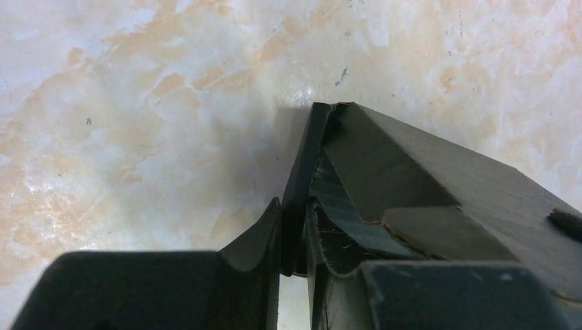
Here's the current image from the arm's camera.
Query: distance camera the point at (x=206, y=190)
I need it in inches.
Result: 5.6
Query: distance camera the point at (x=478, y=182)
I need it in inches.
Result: 4.5
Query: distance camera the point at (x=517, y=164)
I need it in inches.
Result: 8.5
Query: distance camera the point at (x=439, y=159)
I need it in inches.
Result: 4.7
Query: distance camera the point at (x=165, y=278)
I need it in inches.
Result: 1.3
